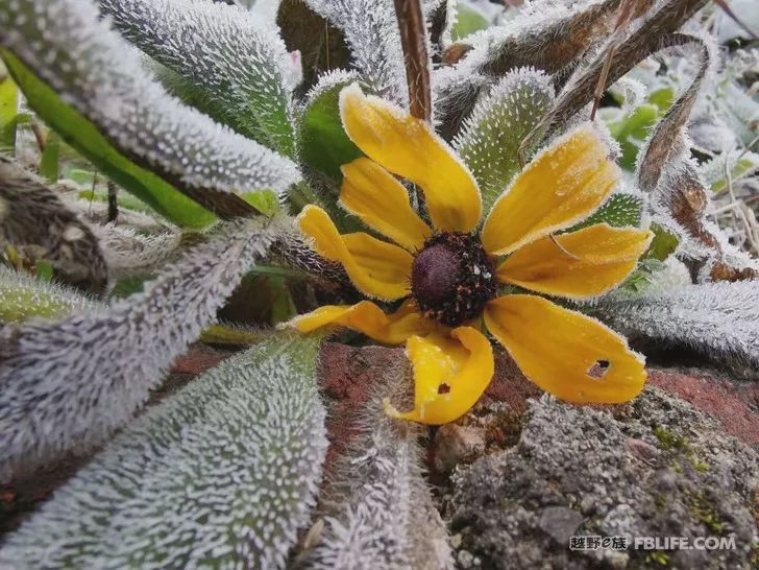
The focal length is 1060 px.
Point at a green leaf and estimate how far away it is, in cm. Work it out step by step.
Location: (326, 131)
Endpoints: (325, 175), (326, 76)
Size in pixels = sqrt((326 - 325)^2 + (175 - 76)^2) = 99 px
Actual size ≈ 2.2 cm
Distance from the camera = focal length * actual size / size in pixels = 1060 * 2.2 / 99 = 23.6 cm
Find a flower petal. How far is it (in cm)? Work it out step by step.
Location: (566, 351)
Endpoints: (485, 307), (639, 390)
Size in pixels = sqrt((639 - 485)^2 + (390 - 307)^2) = 175 px
Actual size ≈ 3.3 cm
Distance from the camera = focal length * actual size / size in pixels = 1060 * 3.3 / 175 = 20.0 cm
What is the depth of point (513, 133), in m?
0.23
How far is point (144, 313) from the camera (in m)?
0.18
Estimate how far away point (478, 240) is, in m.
0.22
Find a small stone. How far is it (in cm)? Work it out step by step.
Location: (457, 446)
Endpoints: (434, 460), (484, 430)
Size in pixels = sqrt((484 - 434)^2 + (460 - 430)^2) = 58 px
Actual size ≈ 1.1 cm
Distance from the camera = focal length * actual size / size in pixels = 1060 * 1.1 / 58 = 20.1 cm
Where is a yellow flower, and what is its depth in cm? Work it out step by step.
Location: (480, 263)
Endpoints: (342, 169), (642, 366)
Size in pixels = sqrt((642 - 342)^2 + (366 - 169)^2) = 359 px
Actual size ≈ 7.1 cm
Distance from the camera = focal length * actual size / size in pixels = 1060 * 7.1 / 359 = 21.0 cm
